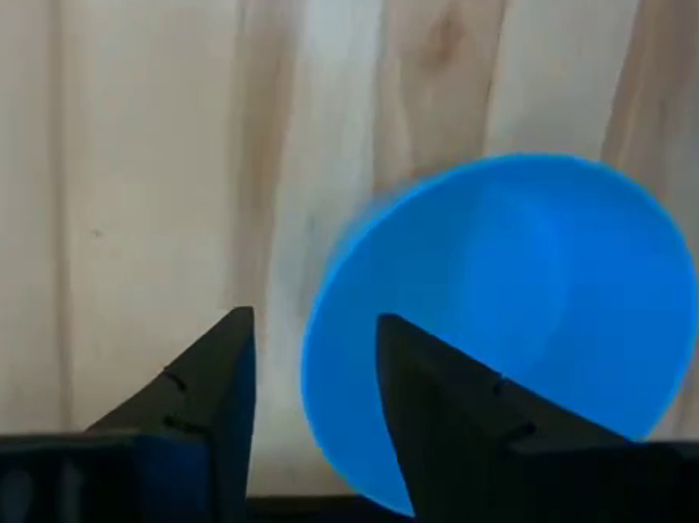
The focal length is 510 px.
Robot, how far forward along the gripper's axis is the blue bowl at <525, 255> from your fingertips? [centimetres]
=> 8.0 centimetres.
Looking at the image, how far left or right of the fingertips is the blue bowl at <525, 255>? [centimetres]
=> Estimate: 8.3 centimetres right.
